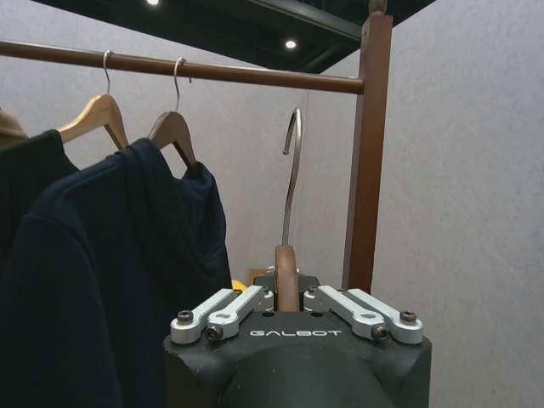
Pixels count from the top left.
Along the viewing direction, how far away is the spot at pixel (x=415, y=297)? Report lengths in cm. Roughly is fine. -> 112 centimeters.
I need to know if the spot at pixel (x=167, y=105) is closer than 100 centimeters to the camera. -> no
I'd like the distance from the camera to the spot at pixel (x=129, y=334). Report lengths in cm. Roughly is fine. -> That's 38 centimeters.
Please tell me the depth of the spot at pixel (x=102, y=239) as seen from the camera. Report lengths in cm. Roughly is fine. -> About 35 centimeters.
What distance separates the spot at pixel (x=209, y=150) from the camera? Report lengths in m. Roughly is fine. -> The camera is 2.15 meters from the spot at pixel (x=209, y=150).
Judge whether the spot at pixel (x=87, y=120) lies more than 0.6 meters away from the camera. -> no
